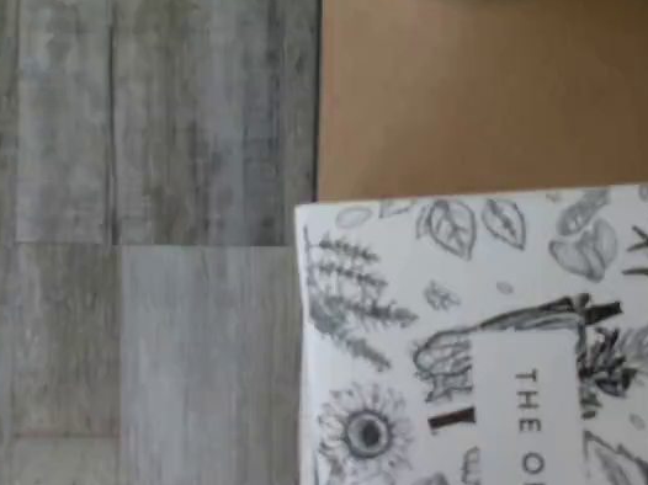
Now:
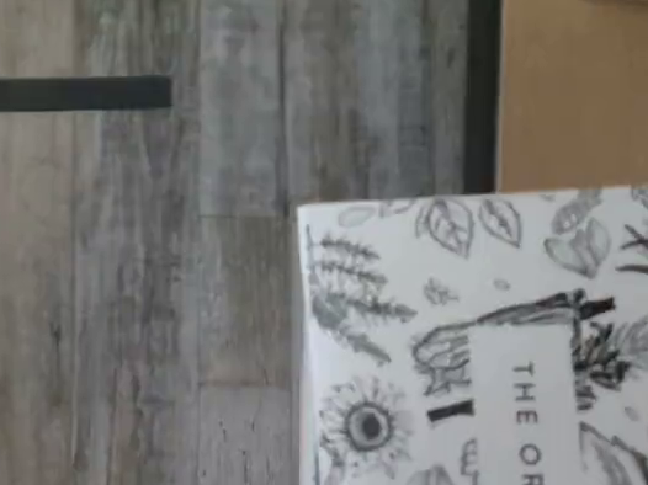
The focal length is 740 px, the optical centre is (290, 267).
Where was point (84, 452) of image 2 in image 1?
out of view
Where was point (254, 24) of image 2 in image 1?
[80, 26]
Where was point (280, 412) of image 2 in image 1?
[105, 468]
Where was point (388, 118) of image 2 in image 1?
[231, 132]
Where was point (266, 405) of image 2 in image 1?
[90, 459]
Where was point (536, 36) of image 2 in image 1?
[357, 32]
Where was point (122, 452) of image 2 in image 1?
out of view
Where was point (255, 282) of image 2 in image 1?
[79, 317]
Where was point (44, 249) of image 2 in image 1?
out of view
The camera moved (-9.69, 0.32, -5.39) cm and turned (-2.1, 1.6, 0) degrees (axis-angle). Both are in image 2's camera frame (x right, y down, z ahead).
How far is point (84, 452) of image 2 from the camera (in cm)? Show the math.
Same point in image 1: out of view, so can't triangulate
Depth by eye ≈ 42.8 cm
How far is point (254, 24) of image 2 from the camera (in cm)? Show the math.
Same point in image 1: (80, 26)
Lens distortion: small
Corrected for the turn = (80, 26) rotated by (2.1, -1.6, 0) degrees = (55, -7)
Shift in x = 55 - 254 = -199 px
Pixels from centre = 55 - 290 = -235 px
Depth = (focal length · move right - pixels from centre · move ahead) / shift = (740 · (-9.69) - (-235) · (-5.39)) / (-199) = (-7170.6 - 1266.65) / (-199) = -8437.25 / (-199) = 42.4 cm
